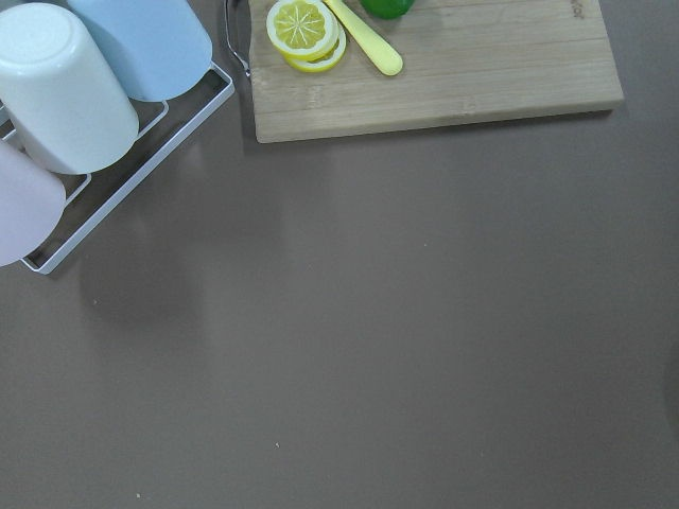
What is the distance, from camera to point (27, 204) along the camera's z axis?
30.2cm

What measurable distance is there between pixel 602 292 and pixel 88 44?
1.376ft

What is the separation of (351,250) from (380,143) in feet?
0.330

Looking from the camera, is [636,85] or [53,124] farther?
[636,85]

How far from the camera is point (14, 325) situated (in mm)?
392

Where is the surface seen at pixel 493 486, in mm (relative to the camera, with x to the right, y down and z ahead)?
(119, 178, 383)

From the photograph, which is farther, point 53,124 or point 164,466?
point 164,466

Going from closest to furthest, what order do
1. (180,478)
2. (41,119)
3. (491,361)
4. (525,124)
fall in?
(41,119) → (180,478) → (491,361) → (525,124)

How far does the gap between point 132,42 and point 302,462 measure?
319mm

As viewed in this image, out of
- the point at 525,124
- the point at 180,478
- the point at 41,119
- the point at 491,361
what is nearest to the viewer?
the point at 41,119

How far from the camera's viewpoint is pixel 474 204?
42.9cm

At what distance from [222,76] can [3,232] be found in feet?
0.740

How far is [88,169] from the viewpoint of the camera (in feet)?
1.092

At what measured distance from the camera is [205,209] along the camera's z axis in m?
0.418

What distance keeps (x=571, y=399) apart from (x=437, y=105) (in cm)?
26.9

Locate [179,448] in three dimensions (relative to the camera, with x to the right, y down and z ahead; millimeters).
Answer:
(-123, 147, 379)

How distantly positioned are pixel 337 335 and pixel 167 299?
0.466ft

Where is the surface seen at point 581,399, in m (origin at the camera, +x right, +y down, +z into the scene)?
(0.196, 0.115, 0.399)

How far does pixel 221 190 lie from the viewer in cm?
42.2

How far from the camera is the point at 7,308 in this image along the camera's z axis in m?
0.395

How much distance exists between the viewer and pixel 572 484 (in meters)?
0.385

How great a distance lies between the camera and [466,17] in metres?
0.448

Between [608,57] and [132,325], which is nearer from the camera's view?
[132,325]
